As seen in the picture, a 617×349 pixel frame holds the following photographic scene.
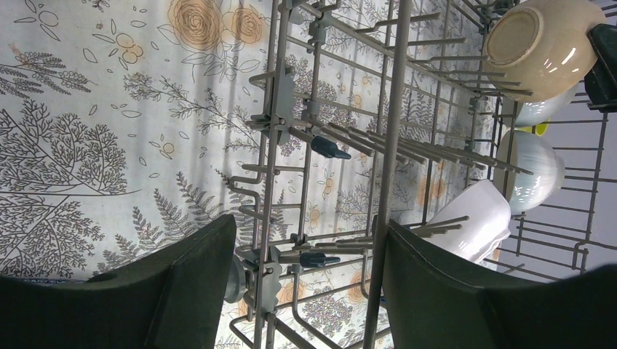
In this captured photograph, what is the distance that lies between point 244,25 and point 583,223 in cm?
75.7

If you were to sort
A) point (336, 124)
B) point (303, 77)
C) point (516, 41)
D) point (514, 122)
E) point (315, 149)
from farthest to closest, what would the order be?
point (514, 122), point (516, 41), point (336, 124), point (303, 77), point (315, 149)

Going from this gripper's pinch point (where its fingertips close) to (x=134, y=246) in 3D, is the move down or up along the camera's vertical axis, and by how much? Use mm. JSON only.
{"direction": "down", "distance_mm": 28}

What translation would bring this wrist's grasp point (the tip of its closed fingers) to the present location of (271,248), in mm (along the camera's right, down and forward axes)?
(-21, 24, 41)

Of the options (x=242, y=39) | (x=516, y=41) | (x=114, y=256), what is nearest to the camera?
(x=114, y=256)

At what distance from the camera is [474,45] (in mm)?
491

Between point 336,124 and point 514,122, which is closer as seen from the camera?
point 336,124

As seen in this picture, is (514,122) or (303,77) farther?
(514,122)

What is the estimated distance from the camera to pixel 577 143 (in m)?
0.664

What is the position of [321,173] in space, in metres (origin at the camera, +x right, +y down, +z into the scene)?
(0.012, -0.005, 0.318)

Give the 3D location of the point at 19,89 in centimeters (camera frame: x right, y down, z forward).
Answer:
(-15.8, -4.8, 16.8)

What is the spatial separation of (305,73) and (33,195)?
8.59 inches

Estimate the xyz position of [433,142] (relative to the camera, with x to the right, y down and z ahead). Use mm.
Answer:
(172, -49, 435)

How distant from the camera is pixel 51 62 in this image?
6.89 inches

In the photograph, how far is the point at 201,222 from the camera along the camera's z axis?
243 millimetres

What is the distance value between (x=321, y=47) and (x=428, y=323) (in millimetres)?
271

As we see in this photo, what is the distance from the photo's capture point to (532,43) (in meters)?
0.328

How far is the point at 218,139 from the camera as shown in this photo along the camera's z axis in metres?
0.244

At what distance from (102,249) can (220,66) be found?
0.499ft

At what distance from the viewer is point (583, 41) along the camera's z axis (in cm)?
31.0

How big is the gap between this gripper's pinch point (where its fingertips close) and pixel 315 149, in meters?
0.041

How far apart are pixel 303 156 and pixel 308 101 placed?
52mm

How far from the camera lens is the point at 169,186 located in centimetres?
22.5

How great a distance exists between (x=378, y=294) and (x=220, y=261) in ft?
0.212

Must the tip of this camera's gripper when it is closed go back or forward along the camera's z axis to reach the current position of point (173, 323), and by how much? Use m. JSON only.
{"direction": "back", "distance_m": 0.070}

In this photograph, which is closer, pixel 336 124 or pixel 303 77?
pixel 303 77

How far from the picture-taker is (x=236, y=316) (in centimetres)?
27.4
